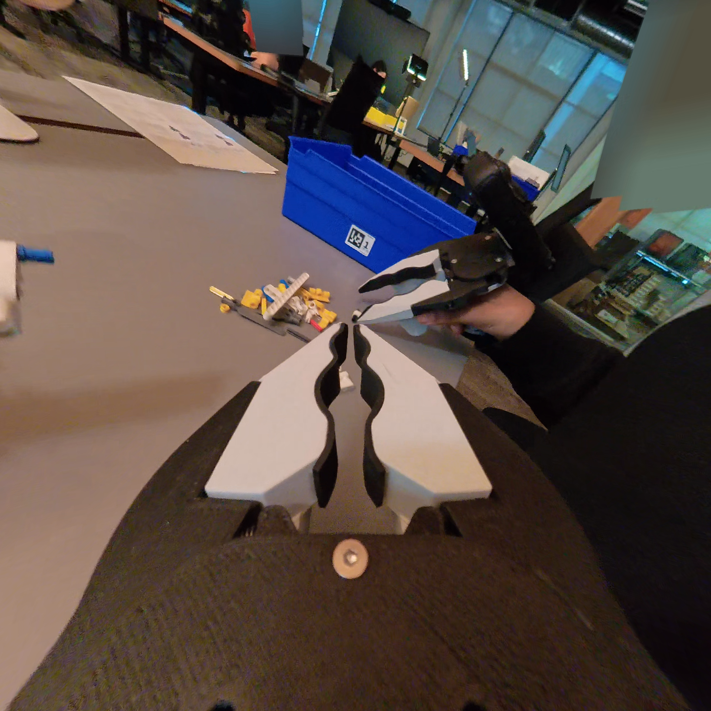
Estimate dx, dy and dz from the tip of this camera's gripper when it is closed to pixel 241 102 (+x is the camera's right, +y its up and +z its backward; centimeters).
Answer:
(-85.7, 188.8, -208.6)

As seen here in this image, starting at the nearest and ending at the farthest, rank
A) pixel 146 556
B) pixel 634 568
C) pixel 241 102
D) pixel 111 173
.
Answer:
pixel 146 556
pixel 634 568
pixel 111 173
pixel 241 102

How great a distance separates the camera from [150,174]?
385 mm

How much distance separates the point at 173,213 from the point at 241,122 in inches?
114.45

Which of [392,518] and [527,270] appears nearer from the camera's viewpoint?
[392,518]

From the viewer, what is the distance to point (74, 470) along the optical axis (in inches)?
5.80

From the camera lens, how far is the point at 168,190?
14.74 inches

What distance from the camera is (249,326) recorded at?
0.27 meters

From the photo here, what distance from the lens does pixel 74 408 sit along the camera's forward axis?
0.17 metres

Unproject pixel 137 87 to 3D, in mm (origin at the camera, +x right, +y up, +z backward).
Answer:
(-2158, 2652, -2949)

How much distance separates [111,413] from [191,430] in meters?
0.04

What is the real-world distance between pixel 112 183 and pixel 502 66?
23.385 ft

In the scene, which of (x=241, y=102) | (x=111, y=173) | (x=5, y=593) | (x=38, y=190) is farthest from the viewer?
(x=241, y=102)

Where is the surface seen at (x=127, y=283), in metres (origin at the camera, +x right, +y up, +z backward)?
(-0.186, 0.059, -0.244)

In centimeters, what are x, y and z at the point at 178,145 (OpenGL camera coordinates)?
(-28.9, 34.2, -48.7)

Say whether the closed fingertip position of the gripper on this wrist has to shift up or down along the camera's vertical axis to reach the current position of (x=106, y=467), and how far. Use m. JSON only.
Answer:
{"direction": "down", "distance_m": 0.072}

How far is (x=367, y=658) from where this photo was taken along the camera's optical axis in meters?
0.04

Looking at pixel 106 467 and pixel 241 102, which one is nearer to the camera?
pixel 106 467

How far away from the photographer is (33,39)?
2645mm

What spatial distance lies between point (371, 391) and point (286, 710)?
7.7cm

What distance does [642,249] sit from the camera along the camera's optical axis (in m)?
4.28

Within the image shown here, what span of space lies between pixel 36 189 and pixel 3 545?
0.32 m

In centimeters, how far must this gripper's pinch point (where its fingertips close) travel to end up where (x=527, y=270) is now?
22.6

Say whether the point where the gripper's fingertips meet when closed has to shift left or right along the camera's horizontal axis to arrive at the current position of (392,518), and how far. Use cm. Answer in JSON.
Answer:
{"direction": "right", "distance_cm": 2.4}

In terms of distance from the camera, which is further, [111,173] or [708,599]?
[111,173]

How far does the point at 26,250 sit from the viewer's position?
0.11 meters

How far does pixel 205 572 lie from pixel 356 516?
0.16 metres
